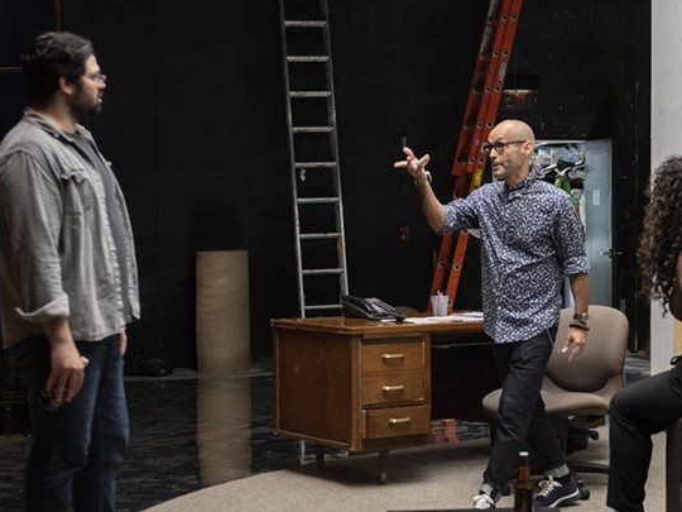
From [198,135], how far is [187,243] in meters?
0.90

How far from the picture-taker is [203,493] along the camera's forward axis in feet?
18.0

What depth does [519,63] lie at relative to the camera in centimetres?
1082

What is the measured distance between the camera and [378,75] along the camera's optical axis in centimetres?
1074

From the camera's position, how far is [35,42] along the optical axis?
370 centimetres

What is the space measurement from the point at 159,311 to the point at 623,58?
462 cm

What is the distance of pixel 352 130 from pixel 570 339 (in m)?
6.01

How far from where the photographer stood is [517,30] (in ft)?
35.4

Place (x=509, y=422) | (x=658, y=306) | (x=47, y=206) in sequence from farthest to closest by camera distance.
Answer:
(x=658, y=306)
(x=509, y=422)
(x=47, y=206)

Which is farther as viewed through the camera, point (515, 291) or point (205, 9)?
point (205, 9)

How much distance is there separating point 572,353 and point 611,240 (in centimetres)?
650

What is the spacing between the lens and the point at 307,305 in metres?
10.5

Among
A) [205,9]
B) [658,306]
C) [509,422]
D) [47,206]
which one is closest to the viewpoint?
[47,206]

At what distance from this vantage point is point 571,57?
1091 centimetres

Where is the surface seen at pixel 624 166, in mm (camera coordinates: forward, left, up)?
(11054, -2530, 802)

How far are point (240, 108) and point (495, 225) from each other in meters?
5.81

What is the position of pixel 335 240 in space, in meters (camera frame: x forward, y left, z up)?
(10.62, 0.05, 0.13)

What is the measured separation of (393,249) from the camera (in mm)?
10769

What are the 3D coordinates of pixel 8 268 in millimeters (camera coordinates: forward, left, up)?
(3572, 936, -36)

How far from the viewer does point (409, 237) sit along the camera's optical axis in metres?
10.8

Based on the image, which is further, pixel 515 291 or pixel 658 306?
pixel 658 306

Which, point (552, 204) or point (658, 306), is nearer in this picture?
point (552, 204)

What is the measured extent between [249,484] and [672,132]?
8.68ft
